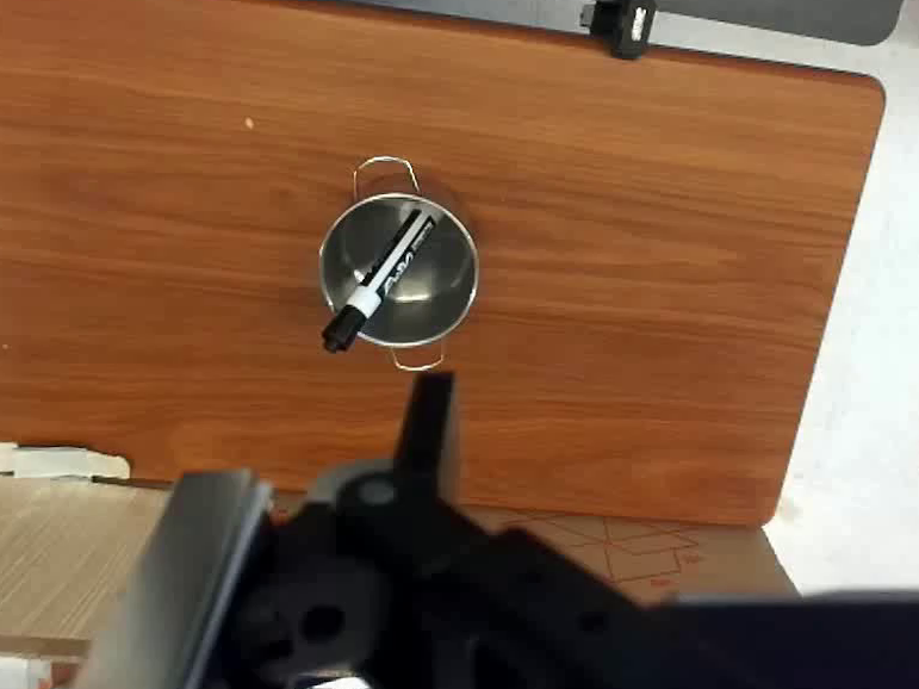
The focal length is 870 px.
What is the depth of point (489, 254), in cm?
58.2
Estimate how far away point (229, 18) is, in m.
0.52
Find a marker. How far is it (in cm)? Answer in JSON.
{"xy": [389, 271], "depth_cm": 49.6}
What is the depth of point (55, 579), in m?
0.52
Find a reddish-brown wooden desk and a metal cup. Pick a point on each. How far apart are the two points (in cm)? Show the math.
Reddish-brown wooden desk: pixel (640, 260), depth ≈ 59.1 cm
Metal cup: pixel (438, 287), depth ≈ 54.9 cm
Gap across the image ≈ 13.3 cm
Depth gap = 59.1 − 54.9 = 4.2 cm
Straight-line distance = √(gap across the image² + depth gap²) = √(13.3² + 4.2²) = 13.9 cm
